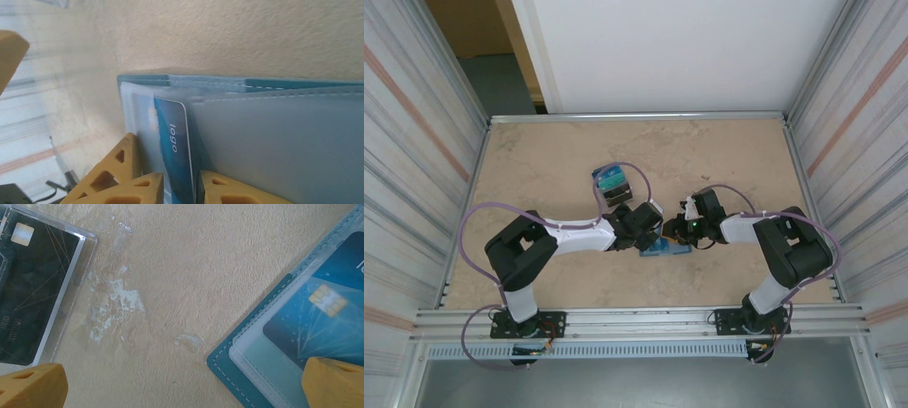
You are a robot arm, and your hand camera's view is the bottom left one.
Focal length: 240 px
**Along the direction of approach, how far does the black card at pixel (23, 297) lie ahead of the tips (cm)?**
I'd say 4.9 cm.

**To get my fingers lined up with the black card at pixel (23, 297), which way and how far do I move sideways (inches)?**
3.6 in left, more or less.

